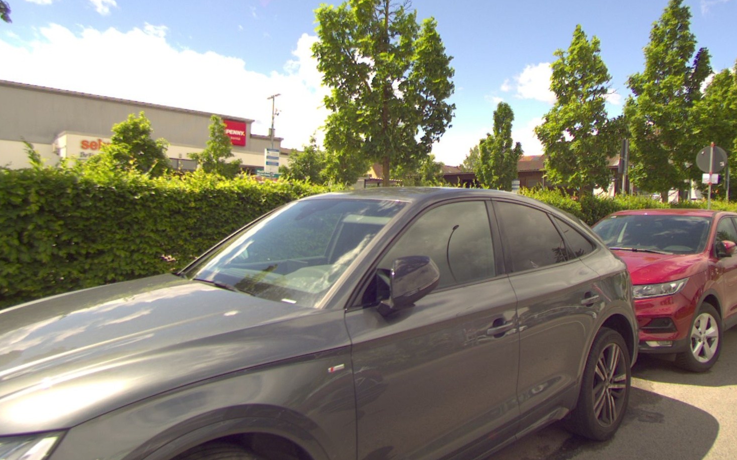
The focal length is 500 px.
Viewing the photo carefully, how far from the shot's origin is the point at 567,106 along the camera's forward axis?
1275cm

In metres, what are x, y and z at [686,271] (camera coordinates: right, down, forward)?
(3.03, 0.38, 4.68)

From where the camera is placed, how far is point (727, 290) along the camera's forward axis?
16.7ft

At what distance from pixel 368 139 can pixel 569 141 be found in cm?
746

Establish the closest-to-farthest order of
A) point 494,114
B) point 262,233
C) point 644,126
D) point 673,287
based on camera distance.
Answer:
point 262,233 → point 673,287 → point 644,126 → point 494,114

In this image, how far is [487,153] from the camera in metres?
41.9

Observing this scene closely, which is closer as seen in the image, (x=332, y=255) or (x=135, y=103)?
(x=332, y=255)

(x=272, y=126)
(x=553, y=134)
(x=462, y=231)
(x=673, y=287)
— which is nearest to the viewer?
(x=462, y=231)

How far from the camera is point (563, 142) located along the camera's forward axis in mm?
13074

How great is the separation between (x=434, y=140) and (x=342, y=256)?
5413 mm

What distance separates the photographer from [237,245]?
3.09 metres

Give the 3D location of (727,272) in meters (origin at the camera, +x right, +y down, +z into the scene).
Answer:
(3.73, 0.43, 5.09)

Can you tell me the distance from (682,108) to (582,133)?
18.6 feet

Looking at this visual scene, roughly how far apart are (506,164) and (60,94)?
33.9m

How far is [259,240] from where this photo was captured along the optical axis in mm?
3167

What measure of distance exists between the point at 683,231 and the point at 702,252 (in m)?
2.48

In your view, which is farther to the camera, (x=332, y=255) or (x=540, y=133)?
(x=540, y=133)

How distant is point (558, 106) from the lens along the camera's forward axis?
14226 mm

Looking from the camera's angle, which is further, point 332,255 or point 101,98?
point 101,98

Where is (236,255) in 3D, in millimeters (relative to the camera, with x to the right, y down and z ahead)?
(-813, 150, 3091)

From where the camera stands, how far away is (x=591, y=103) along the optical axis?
12137 millimetres

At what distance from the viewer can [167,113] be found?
1565 inches

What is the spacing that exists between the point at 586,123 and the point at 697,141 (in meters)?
5.99
